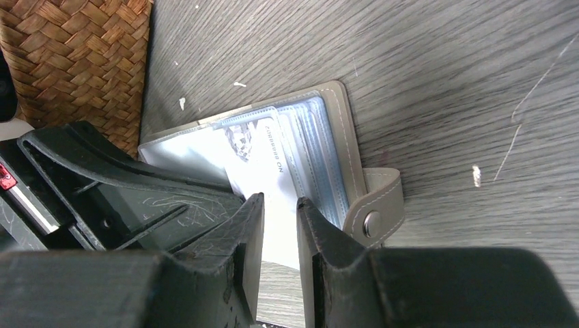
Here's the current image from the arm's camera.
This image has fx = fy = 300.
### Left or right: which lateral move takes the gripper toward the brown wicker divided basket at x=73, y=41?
left

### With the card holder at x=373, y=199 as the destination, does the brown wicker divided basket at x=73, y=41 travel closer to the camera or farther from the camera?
closer

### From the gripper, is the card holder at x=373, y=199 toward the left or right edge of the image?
right

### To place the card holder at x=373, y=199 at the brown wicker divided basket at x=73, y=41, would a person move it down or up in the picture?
up

